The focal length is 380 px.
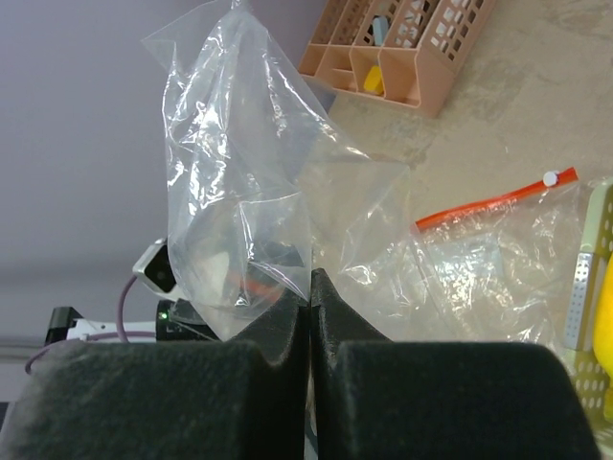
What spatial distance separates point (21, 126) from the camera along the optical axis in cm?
59.7

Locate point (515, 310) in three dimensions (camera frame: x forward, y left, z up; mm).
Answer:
(414, -225, -83)

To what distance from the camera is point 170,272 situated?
0.40 metres

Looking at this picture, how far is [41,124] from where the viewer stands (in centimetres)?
60.8

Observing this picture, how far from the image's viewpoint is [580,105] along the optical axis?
0.41m

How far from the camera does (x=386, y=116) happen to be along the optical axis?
0.65 metres

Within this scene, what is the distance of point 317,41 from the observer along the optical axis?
0.75 meters

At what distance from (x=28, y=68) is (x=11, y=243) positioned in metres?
0.30

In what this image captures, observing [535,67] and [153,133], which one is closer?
[535,67]

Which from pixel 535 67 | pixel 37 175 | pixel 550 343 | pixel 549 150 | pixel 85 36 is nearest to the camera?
pixel 550 343

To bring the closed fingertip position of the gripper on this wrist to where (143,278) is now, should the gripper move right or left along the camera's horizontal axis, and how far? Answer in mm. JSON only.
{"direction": "left", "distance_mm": 175}

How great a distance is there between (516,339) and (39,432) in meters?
0.46

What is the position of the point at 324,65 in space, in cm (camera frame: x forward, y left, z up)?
(69.7, -2.1, 31.5)

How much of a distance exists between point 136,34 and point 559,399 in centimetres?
75.6

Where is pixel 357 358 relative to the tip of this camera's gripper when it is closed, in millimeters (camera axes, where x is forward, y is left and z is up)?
(-116, -5, 5)

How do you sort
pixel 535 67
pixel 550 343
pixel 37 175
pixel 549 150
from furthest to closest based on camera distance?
1. pixel 37 175
2. pixel 535 67
3. pixel 549 150
4. pixel 550 343

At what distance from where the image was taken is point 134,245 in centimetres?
76.3

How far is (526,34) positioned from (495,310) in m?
0.36

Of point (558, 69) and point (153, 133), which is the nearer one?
point (558, 69)

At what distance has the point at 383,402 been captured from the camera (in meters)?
0.03

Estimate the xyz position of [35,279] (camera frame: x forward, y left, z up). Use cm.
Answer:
(70.4, 52.5, -8.4)

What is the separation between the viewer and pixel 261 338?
7.9cm

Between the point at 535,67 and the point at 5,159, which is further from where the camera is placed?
the point at 5,159

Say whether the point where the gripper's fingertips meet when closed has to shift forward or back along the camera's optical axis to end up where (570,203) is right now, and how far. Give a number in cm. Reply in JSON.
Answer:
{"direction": "forward", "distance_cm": 24.6}

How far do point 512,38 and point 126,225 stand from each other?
0.72 meters

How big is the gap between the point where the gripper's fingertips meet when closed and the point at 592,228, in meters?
0.28

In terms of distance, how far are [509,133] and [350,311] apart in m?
0.46
